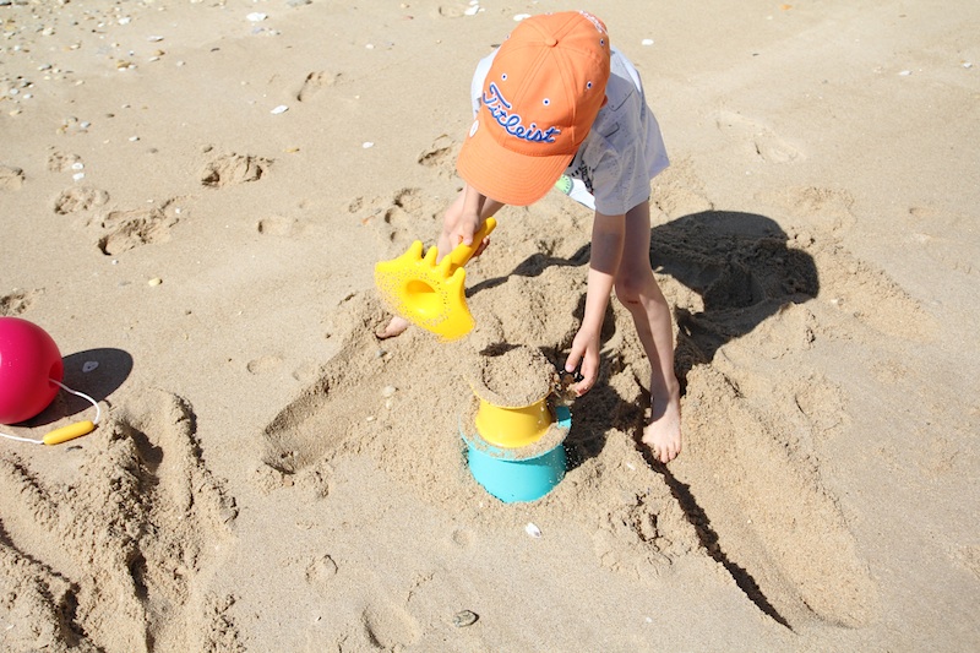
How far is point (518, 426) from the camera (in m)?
2.28
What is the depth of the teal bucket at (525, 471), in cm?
237.9
